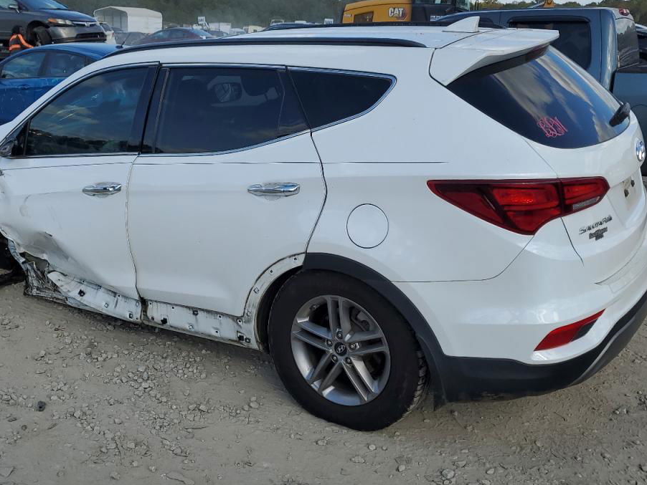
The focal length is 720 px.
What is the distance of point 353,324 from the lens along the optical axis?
10.8ft

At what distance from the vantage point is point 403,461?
10.6 feet

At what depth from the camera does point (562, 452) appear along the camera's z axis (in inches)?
129

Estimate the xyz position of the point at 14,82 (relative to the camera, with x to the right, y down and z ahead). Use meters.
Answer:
(-4.79, -2.48, 10.93)

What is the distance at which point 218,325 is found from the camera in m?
3.68

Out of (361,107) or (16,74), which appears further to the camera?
(16,74)

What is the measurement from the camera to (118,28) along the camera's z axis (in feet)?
139

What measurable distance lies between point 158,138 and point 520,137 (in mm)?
1846

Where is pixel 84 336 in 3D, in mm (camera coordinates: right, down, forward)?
(-1469, 579, 4415)

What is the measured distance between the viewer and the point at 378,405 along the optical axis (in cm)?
325

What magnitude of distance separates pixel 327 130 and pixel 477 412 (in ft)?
5.16

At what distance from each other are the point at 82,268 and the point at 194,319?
2.83 feet

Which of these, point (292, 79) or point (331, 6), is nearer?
point (292, 79)

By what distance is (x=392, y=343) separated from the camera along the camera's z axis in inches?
122

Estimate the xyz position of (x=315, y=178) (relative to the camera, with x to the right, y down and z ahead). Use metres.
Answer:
(-0.04, -0.28, 3.15)

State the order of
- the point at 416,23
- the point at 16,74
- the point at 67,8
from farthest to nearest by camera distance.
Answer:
the point at 67,8
the point at 16,74
the point at 416,23

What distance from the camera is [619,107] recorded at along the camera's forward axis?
3682 millimetres

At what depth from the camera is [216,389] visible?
12.6 ft

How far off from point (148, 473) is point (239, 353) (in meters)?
1.19

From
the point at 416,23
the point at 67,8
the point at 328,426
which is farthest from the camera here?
the point at 67,8

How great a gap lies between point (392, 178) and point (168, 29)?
25714 millimetres

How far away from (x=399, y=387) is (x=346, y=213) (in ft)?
2.56

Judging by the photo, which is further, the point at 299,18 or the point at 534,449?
the point at 299,18
